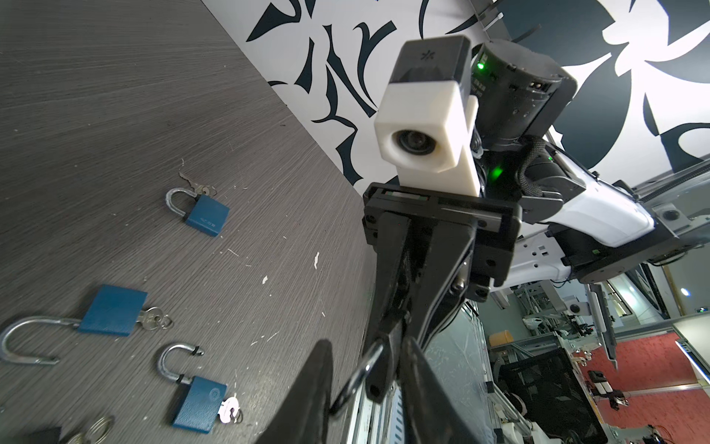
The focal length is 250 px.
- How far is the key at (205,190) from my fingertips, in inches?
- About 14 inches from the key at (205,190).
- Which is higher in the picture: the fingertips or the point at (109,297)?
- The point at (109,297) is higher in the picture.
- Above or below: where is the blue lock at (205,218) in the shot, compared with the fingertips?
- In the shot, the blue lock at (205,218) is above the fingertips.
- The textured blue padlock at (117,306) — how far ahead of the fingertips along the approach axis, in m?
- 0.11 metres or so.
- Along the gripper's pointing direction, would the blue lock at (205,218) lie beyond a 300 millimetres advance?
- No.
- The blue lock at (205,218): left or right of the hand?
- Left!
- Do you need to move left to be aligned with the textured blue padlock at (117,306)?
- Yes.
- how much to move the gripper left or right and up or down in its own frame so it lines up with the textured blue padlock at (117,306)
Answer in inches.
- Move 9 inches to the left and 3 inches down.
